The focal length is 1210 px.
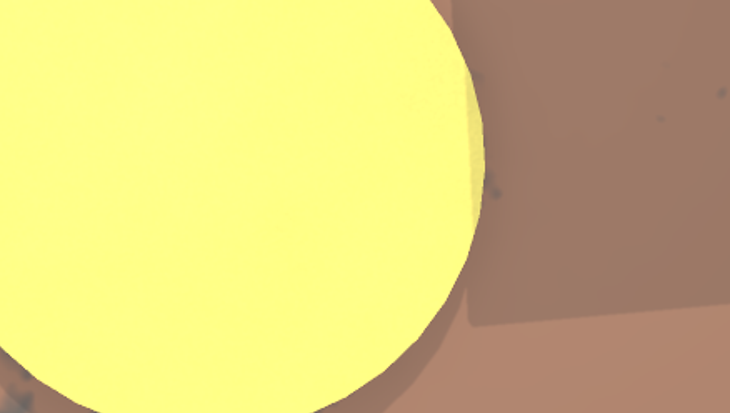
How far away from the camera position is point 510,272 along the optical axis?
20.0 centimetres

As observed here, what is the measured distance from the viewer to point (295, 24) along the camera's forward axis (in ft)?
0.596

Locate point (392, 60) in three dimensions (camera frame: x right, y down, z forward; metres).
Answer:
(0.004, -0.022, 0.185)

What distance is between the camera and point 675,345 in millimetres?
207

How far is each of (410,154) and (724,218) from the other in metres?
0.053

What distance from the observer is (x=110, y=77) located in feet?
0.591

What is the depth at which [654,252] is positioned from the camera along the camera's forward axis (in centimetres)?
20.2

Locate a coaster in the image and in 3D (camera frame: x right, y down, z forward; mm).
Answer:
(205, 160), at (-25, -7, 185)

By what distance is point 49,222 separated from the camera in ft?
0.606

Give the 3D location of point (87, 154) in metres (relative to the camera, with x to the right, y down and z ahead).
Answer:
(-0.043, -0.008, 0.183)

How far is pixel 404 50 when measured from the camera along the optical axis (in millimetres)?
185

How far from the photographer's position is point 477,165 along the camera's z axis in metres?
0.191
